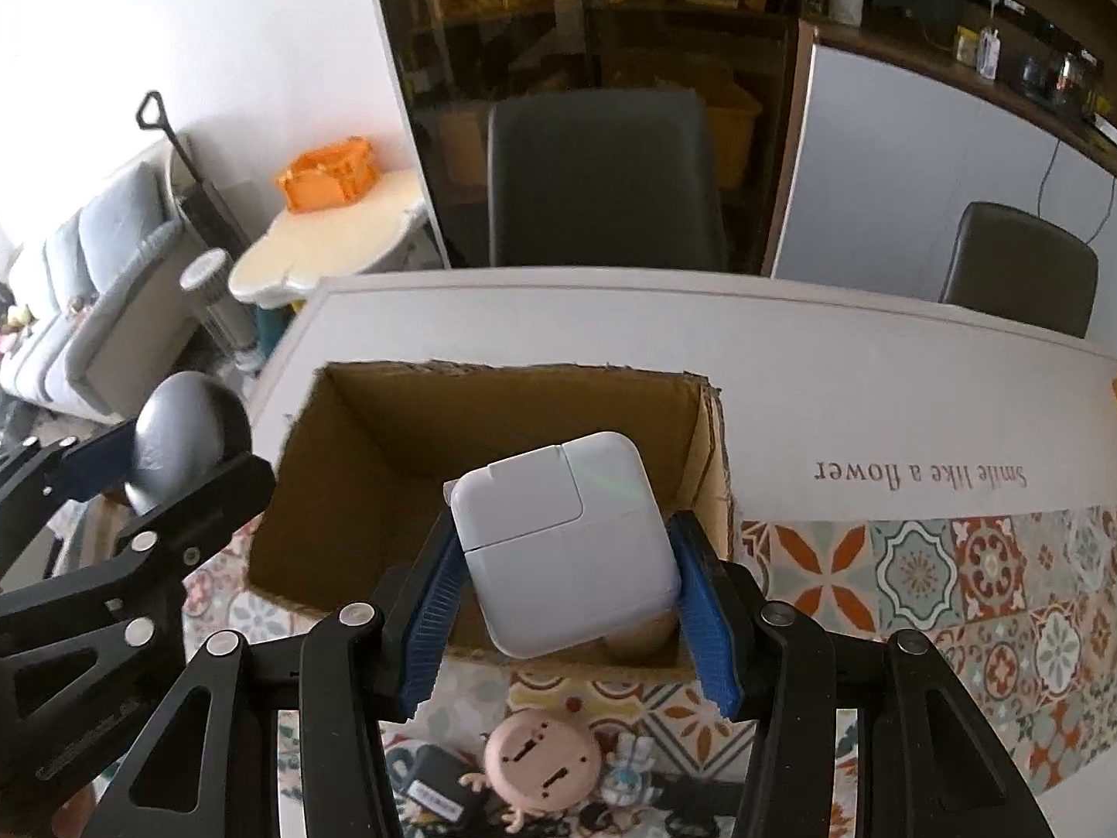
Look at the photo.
**The gripper's maximum opening is 100 mm. Is the white power adapter too wide to go between the fingers? Yes or no?**
no

**in the frame, does the white power adapter sit left or right of the cardboard box @ (380, 432)?**
right

**Which way, closer to the camera or farther from it, must the white power adapter be carried to arrive at the cardboard box @ (380, 432)?**
farther

